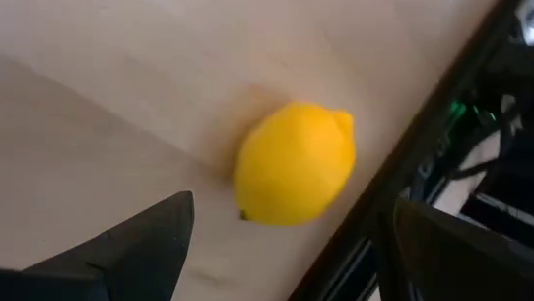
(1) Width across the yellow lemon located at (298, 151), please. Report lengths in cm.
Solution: 6 cm
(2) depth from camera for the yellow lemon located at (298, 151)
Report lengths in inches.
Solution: 6 in
